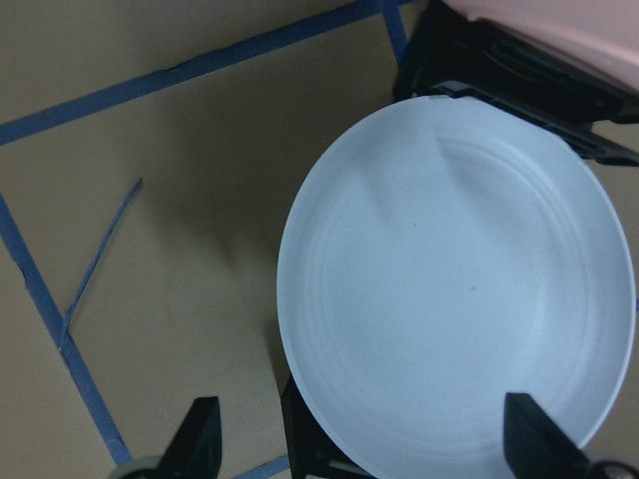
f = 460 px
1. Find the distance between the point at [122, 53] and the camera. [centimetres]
It's about 24.1 centimetres away.
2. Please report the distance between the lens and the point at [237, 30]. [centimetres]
I'd estimate 24.9 centimetres.
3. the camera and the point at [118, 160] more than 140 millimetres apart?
Yes
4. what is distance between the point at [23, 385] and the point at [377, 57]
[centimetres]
approx 27.1 centimetres
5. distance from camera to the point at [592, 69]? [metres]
I'd estimate 0.209 metres.
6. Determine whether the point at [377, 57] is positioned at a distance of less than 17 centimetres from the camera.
No
